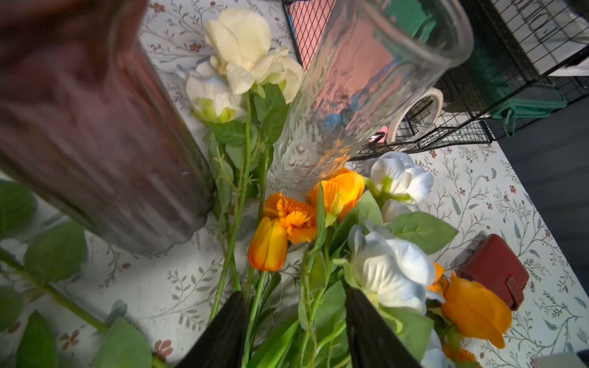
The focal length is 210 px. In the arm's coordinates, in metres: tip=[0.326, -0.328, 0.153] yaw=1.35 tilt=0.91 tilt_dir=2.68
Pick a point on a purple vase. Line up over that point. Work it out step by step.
Purple vase: pixel (95, 134)
Where the gripper would land: (261, 290)
Gap right in the image: about -0.080 m
Gap up in the image: about 0.052 m
Image right, in the arm's axes = (cos(yaw), sin(yaw)) = (cos(1.35), sin(1.35)) = (0.219, 0.976)
Image up, in the arm's axes = (-sin(yaw), cos(yaw)) = (-0.976, 0.219)
Move = gap right * image right + gap up * image up = -0.080 * (0.219, 0.976) + 0.052 * (-0.976, 0.219) = (-0.068, -0.067) m
Goal = tip + move = (0.326, -0.328) + (-0.068, -0.067) = (0.258, -0.395) m
Distance to move = sqrt((-0.068)^2 + (-0.067)^2) = 0.095 m
Already lined up (within 0.02 m)? 0.095 >= 0.02, so no
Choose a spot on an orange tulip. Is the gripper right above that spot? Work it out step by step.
Orange tulip: pixel (269, 243)
Where the gripper would land: (261, 290)
Gap right in the image: about 0.003 m
Gap up in the image: about 0.034 m
Image right, in the arm's axes = (cos(yaw), sin(yaw)) = (cos(1.35), sin(1.35)) = (0.219, 0.976)
Image up, in the arm's axes = (-sin(yaw), cos(yaw)) = (-0.976, 0.219)
Move = gap right * image right + gap up * image up = 0.003 * (0.219, 0.976) + 0.034 * (-0.976, 0.219) = (-0.033, 0.010) m
Goal = tip + move = (0.326, -0.328) + (-0.033, 0.010) = (0.293, -0.318) m
Distance to move = sqrt((-0.033)^2 + 0.010^2) = 0.034 m
Lined up (within 0.02 m)? 0.034 >= 0.02, so no
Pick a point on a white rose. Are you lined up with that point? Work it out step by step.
White rose: pixel (391, 268)
Where the gripper would land: (261, 290)
Gap right in the image: about 0.085 m
Gap up in the image: about 0.015 m
Image right, in the arm's axes = (cos(yaw), sin(yaw)) = (cos(1.35), sin(1.35)) = (0.219, 0.976)
Image up, in the arm's axes = (-sin(yaw), cos(yaw)) = (-0.976, 0.219)
Move = gap right * image right + gap up * image up = 0.085 * (0.219, 0.976) + 0.015 * (-0.976, 0.219) = (0.004, 0.086) m
Goal = tip + move = (0.326, -0.328) + (0.004, 0.086) = (0.330, -0.242) m
Distance to move = sqrt(0.004^2 + 0.086^2) = 0.086 m
Lined up (within 0.02 m)? 0.086 >= 0.02, so no
